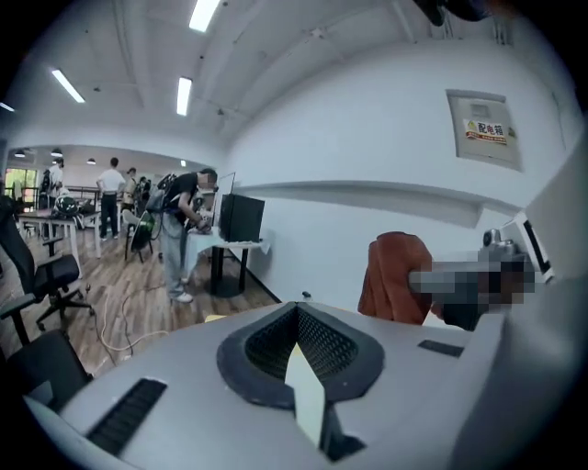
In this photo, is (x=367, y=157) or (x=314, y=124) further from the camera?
(x=314, y=124)

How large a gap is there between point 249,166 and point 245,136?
114.2 centimetres

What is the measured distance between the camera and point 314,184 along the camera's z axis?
1.33m

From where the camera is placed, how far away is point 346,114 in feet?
3.28

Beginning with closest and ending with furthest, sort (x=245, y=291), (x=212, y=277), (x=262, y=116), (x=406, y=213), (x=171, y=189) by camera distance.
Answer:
1. (x=406, y=213)
2. (x=171, y=189)
3. (x=212, y=277)
4. (x=245, y=291)
5. (x=262, y=116)

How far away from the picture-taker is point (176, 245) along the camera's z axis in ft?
4.09

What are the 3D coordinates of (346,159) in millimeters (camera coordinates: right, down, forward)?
(419, -614, 1016)

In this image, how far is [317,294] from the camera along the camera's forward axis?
1.29 meters

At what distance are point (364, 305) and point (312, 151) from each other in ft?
4.78

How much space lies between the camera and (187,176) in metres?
1.24

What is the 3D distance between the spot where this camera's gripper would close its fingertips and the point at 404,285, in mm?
124

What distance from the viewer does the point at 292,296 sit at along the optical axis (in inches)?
60.06

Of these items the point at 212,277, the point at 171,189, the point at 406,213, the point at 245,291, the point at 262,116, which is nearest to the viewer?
the point at 406,213

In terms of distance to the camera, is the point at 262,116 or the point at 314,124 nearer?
the point at 314,124

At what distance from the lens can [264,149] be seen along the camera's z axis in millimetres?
2025

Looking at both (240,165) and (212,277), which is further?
(240,165)

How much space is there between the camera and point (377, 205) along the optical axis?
97.6 centimetres

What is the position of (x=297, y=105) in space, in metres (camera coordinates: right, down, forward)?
(0.025, -1.804, 1.521)

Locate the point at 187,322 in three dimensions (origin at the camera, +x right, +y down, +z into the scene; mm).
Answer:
(-1046, 864, 1017)

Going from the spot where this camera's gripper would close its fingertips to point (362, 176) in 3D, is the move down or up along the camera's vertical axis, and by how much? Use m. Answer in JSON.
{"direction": "up", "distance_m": 0.478}

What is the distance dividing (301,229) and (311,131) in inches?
43.12

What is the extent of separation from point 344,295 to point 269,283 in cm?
112.0

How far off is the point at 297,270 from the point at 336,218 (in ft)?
2.33

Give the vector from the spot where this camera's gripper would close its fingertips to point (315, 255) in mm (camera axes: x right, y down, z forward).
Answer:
(191, 158, 1238)

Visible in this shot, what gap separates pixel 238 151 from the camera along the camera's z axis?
9.748 feet

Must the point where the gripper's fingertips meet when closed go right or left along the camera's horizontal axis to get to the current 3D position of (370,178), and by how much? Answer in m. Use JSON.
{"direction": "right", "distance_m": 0.525}

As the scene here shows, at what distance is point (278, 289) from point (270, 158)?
72.28 inches
